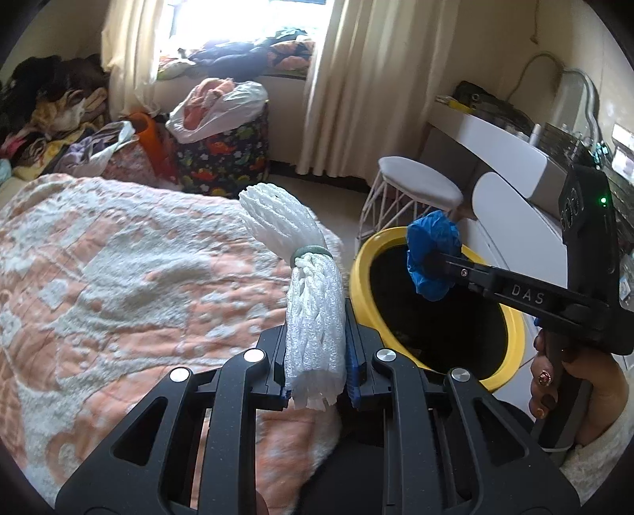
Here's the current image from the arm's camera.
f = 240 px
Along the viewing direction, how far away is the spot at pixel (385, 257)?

0.338 m

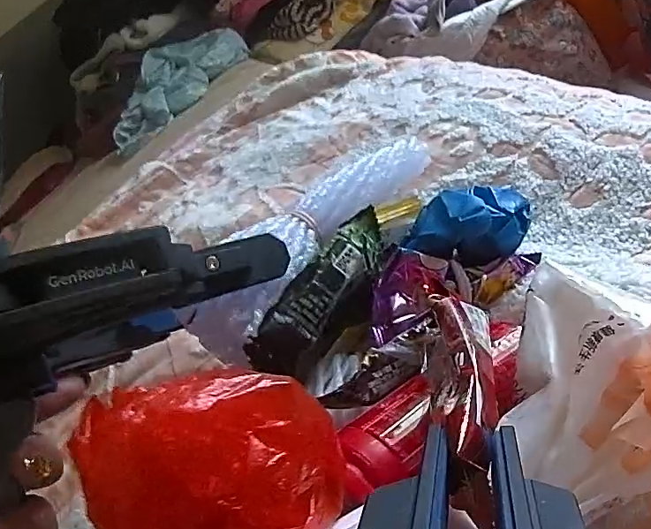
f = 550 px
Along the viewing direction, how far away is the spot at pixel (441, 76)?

0.450 m

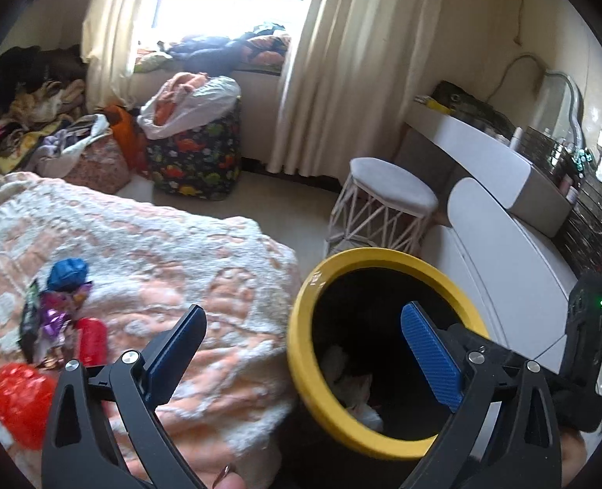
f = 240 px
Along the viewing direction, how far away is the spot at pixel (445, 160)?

1.189 m

